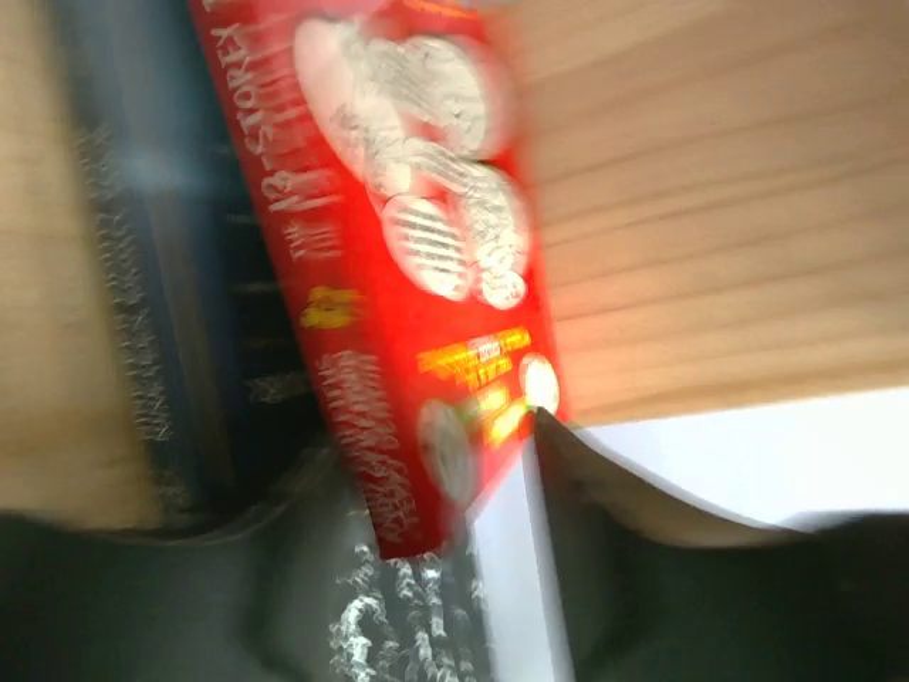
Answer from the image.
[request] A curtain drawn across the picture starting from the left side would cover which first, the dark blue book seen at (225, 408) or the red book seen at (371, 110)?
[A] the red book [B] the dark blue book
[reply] B
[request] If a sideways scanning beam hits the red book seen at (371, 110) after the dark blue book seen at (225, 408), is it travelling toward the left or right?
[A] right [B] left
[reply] A
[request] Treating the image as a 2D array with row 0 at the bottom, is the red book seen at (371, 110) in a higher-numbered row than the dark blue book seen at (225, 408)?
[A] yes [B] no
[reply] A
